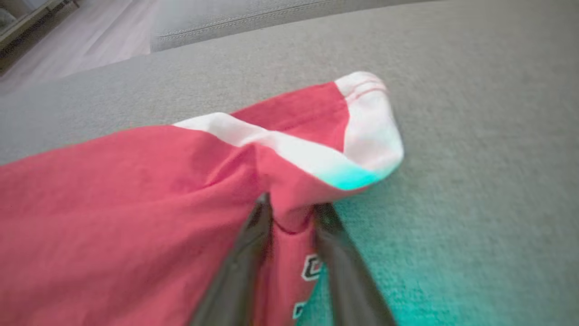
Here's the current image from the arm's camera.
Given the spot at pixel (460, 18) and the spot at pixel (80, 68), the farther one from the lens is the spot at pixel (80, 68).
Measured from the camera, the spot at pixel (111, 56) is 122 cm away.
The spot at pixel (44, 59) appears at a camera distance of 148 cm.
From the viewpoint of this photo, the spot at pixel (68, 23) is 182 cm away.
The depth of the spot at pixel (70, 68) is 126 cm.
